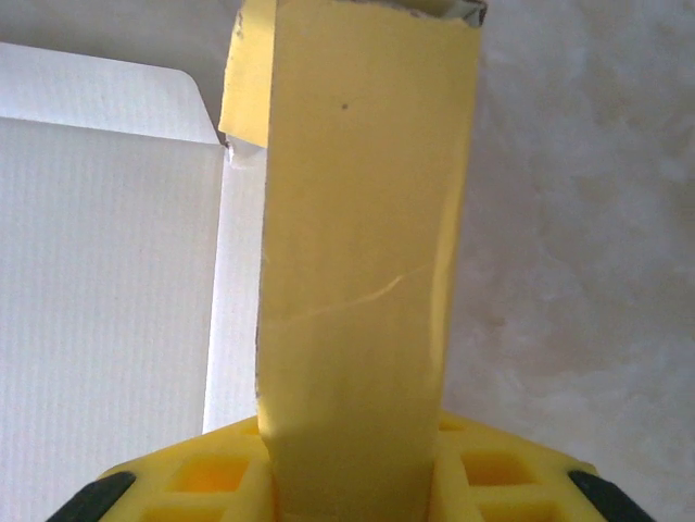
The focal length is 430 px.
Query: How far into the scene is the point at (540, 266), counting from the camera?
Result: Approximately 22.0 centimeters.
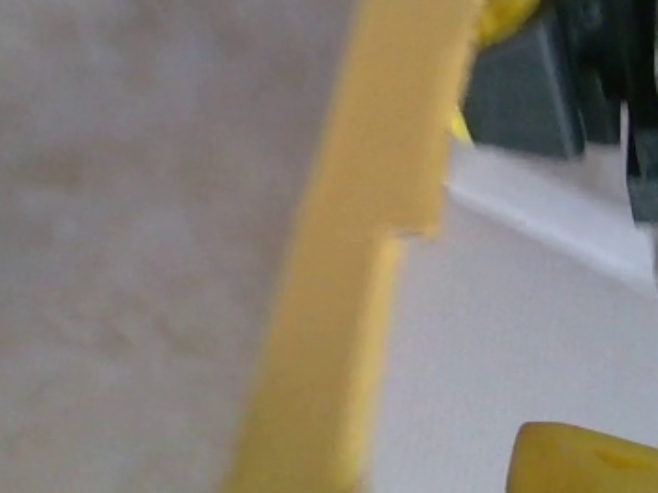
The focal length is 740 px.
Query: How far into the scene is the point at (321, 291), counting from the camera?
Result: Approximately 14.2 centimeters.
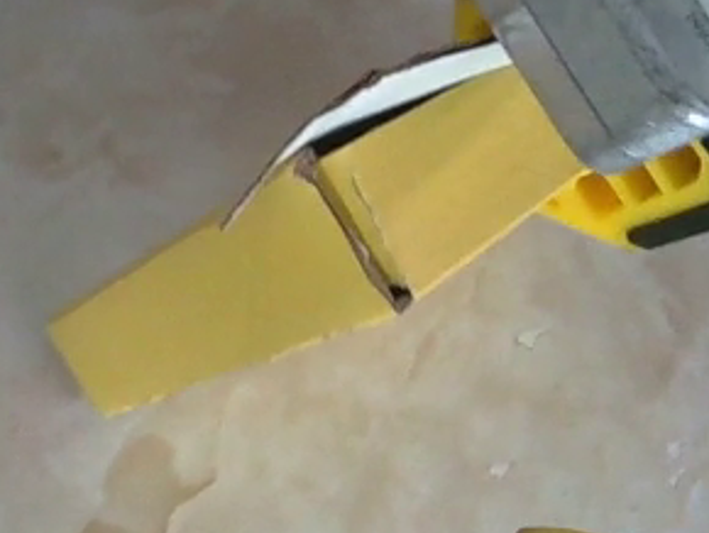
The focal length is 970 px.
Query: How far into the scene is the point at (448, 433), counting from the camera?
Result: Approximately 33.4 centimeters.
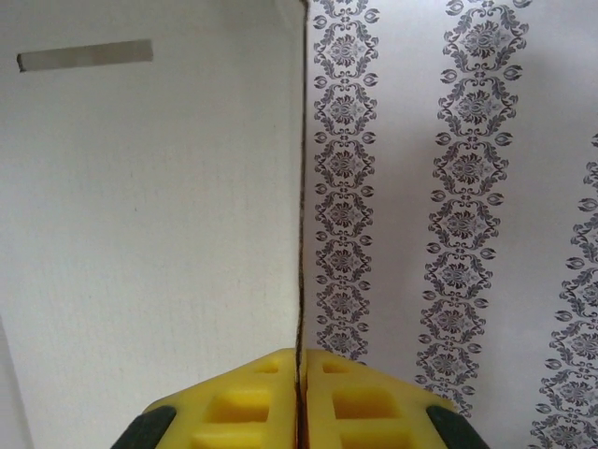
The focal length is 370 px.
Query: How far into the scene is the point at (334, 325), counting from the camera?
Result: Approximately 48.9 centimeters.
